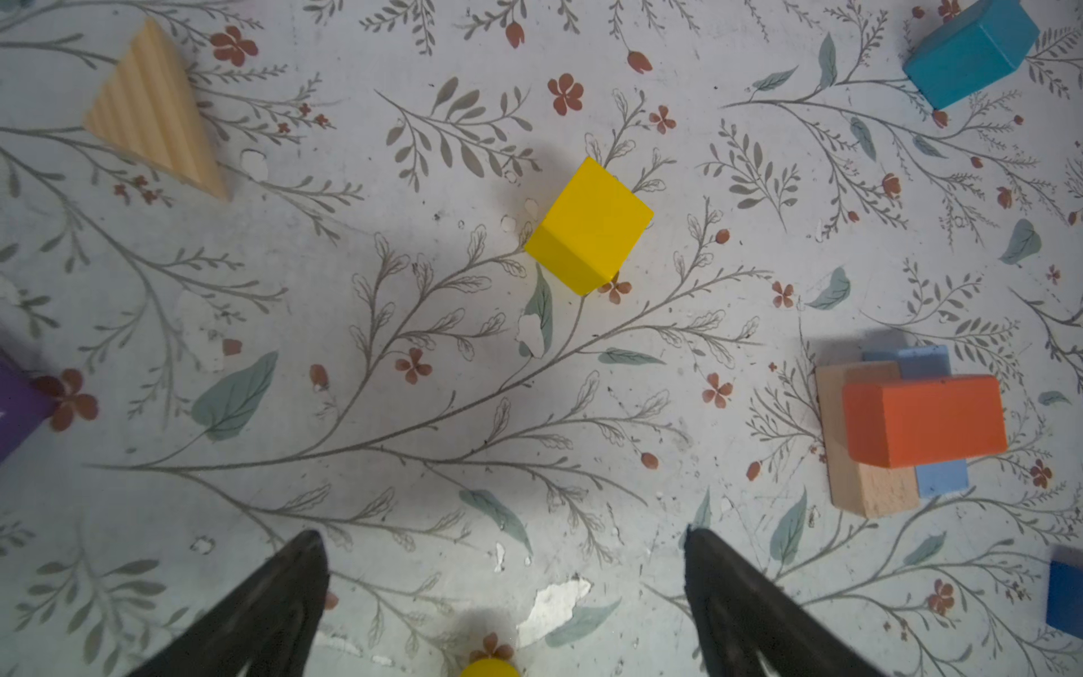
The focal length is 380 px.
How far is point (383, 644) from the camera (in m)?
0.134
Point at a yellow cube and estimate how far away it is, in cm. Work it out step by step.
Location: (588, 226)
Edge pixels: (553, 203), (627, 257)
Size in the image = sqrt((627 - 553)**2 + (257 - 203)**2) = 92 px
Actual size ~ 3.0 cm
Distance from the camera = focal length * actual size / size in the image = 380 * 3.0 / 92 = 12.4 cm
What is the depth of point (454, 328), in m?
0.147
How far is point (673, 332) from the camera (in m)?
0.164
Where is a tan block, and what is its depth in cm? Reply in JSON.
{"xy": [862, 474], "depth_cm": 15.9}
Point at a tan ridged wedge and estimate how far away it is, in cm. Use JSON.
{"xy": [153, 117], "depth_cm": 12.1}
